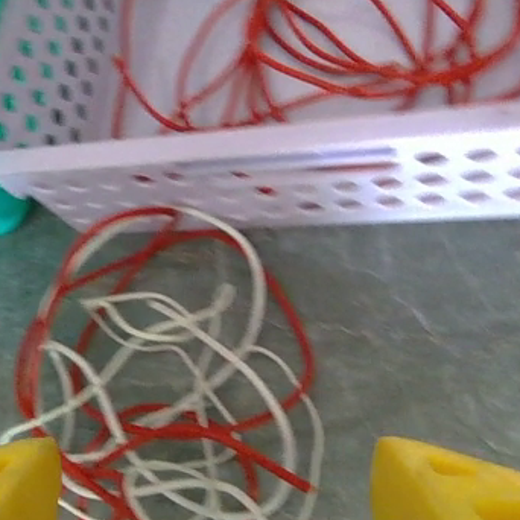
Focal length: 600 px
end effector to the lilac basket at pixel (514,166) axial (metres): 0.11
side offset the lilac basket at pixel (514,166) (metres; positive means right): +0.10
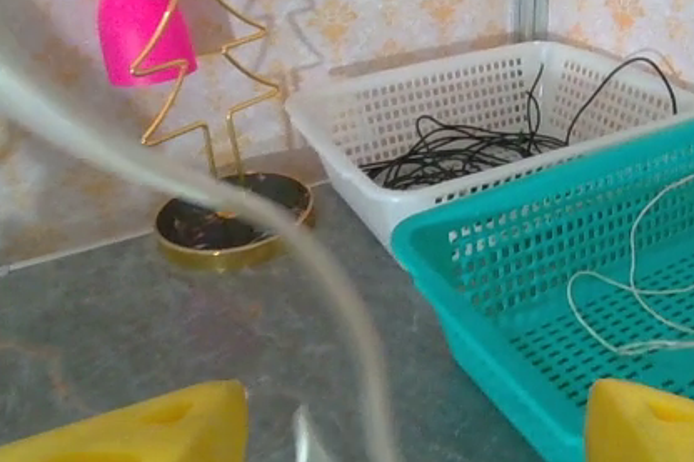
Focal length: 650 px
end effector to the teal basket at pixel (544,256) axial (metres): 0.36
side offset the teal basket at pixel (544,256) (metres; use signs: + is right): +0.10
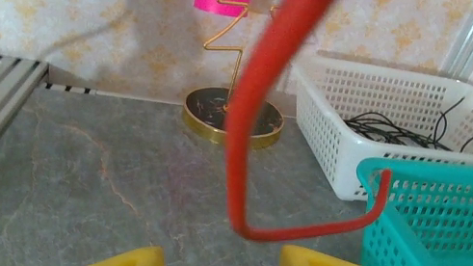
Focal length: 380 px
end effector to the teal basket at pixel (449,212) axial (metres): 0.23
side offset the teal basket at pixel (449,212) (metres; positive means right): +0.23
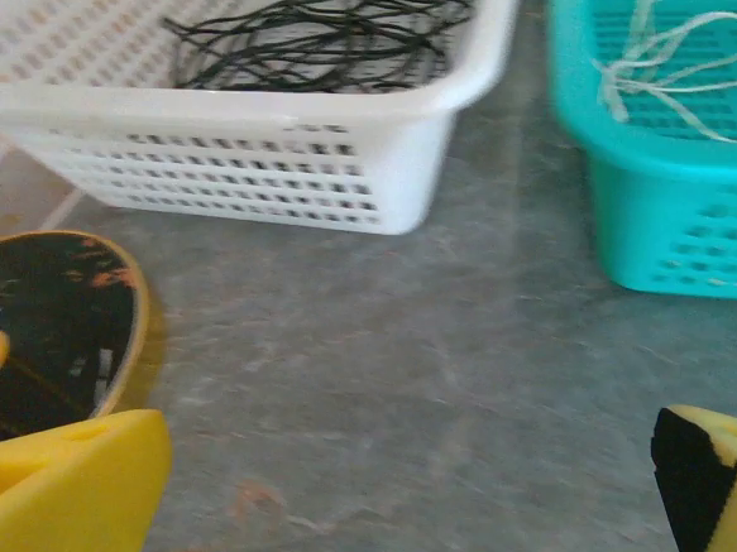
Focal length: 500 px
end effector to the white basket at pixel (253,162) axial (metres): 0.13
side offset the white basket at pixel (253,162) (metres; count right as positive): -0.06
